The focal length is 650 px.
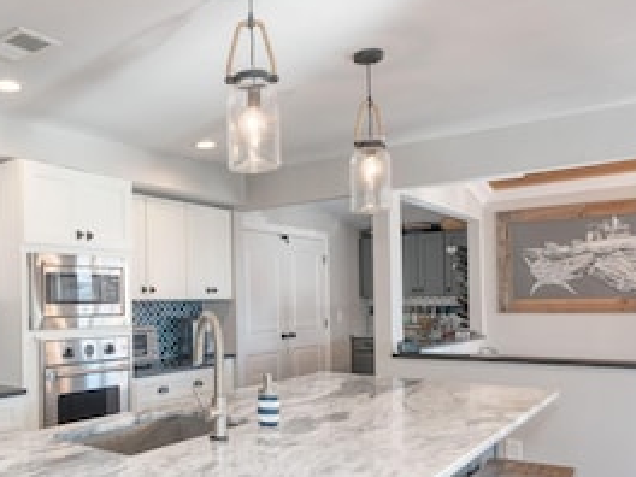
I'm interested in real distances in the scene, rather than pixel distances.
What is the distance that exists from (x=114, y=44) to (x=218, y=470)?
1.79 meters

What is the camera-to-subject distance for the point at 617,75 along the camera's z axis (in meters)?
3.69

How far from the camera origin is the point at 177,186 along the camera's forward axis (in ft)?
15.2

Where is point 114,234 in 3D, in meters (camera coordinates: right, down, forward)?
(-1.30, -0.02, 3.94)

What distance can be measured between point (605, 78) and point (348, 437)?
2.45m

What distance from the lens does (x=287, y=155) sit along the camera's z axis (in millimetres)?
4804

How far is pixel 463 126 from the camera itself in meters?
4.39

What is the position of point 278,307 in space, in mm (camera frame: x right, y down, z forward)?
(-407, 636, 5948)

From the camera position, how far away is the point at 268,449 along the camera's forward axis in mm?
1960

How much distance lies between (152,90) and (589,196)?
4.33 meters

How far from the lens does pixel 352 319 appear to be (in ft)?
25.5

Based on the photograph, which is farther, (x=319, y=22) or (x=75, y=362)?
(x=75, y=362)

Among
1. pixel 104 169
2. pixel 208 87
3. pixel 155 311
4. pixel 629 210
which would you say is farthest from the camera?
pixel 629 210

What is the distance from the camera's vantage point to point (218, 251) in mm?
5234

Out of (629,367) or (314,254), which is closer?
(629,367)

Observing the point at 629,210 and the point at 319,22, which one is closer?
the point at 319,22

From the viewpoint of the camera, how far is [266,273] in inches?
229

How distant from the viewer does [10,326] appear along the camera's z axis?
10.8 feet

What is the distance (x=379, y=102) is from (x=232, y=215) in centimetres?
204

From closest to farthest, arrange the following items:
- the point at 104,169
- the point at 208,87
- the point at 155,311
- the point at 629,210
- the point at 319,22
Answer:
the point at 319,22 < the point at 208,87 < the point at 104,169 < the point at 155,311 < the point at 629,210

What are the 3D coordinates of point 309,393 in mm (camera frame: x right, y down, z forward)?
(-63, 736, 3072)

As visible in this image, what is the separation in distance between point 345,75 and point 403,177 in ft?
4.77

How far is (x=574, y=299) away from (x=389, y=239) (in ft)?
7.55
